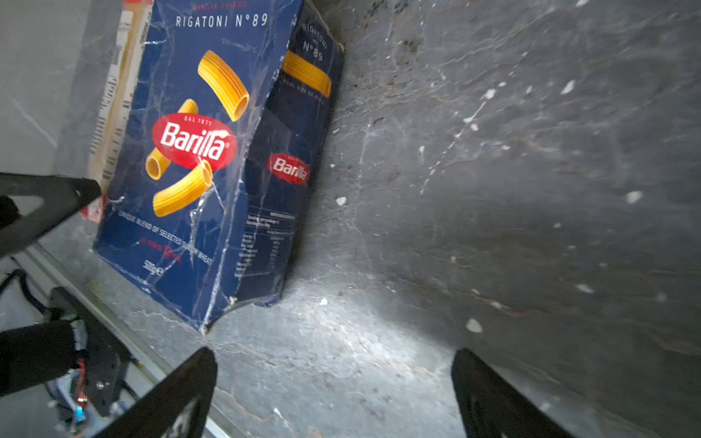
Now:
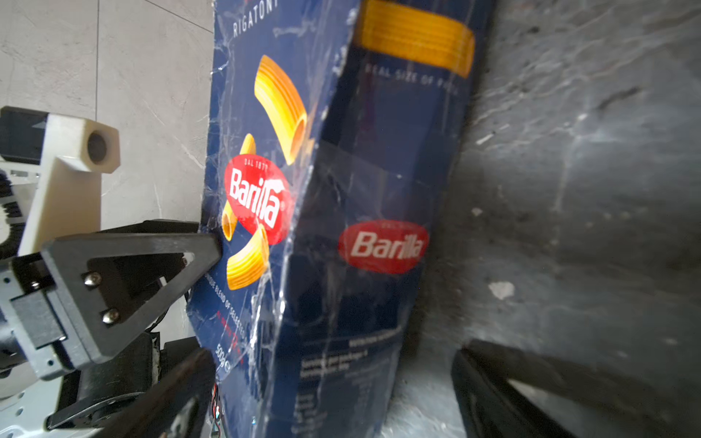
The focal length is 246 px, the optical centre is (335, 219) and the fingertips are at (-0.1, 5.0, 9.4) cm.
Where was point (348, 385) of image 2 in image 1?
[268, 238]
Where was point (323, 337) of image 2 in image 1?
[258, 205]
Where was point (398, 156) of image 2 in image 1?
[296, 125]
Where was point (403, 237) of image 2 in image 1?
[298, 166]
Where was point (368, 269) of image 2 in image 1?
[281, 178]
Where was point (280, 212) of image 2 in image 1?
[225, 149]
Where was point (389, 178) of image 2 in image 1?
[292, 135]
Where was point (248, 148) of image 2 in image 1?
[189, 109]
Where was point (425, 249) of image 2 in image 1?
[307, 178]
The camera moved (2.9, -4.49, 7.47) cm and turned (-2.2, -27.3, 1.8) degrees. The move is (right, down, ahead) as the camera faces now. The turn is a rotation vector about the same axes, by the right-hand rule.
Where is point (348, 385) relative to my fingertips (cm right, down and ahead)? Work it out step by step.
Same point in image 1: (268, 238)
Lens distortion: small
With the camera's turn undone = (268, 238) rotated by (2.2, 27.3, -1.8) degrees = (388, 228)
Parallax in y = 228 - 385 = -157 px
Pixels from centre = 228 - 219 = 9 px
Depth = (focal length · move down - pixels from centre · move ahead) / parallax = (246 · (-4.49) - 9 · 7.47) / (-157) = (-1104.54 - 67.23) / (-157) = -1171.77 / (-157) = 7.5 cm
Right of the camera ≈ 0.4 cm
Down from the camera ≈ 4.7 cm
From the fingertips = (right, down, depth) - fingertips = (0.4, 4.7, 7.5) - (-0.1, 5.0, 9.4) = (0.5, -0.3, -1.9) cm
If I closed now, would that point be between the fingertips? maybe
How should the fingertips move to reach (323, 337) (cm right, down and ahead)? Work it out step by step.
Same point in image 1: (258, 205)
Lens distortion: small
With the camera's turn undone = (258, 205) rotated by (2.2, 27.3, -1.8) degrees = (377, 196)
Parallax in y = 196 - 337 = -141 px
Pixels from centre = 196 - 219 = -23 px
Depth = (focal length · move down - pixels from centre · move ahead) / parallax = (246 · (-4.49) - (-23) · 7.47) / (-141) = (-1104.54 - (-171.81)) / (-141) = -932.73 / (-141) = 6.6 cm
Right of the camera ≈ -0.3 cm
Down from the camera ≈ 3.0 cm
From the fingertips = (right, down, depth) - fingertips = (-0.3, 3.0, 6.6) - (-0.1, 5.0, 9.4) = (-0.2, -2.0, -2.8) cm
If I closed now, would that point be between the fingertips? no
